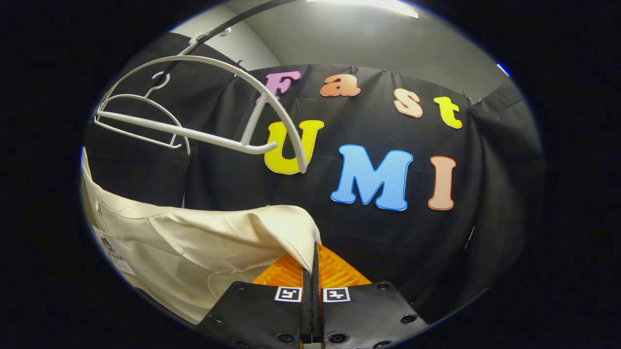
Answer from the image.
front-most of the surface at (264, 111), the surface at (341, 284) ... surface at (341, 284)
the surface at (268, 130) depth value (centimetres) ... 77.2
which farther the surface at (399, 170) vs the surface at (319, 97) ... surface at (319, 97)
point-to-point distance the surface at (268, 130)–the surface at (264, 111) (centimetres) ... 16.3
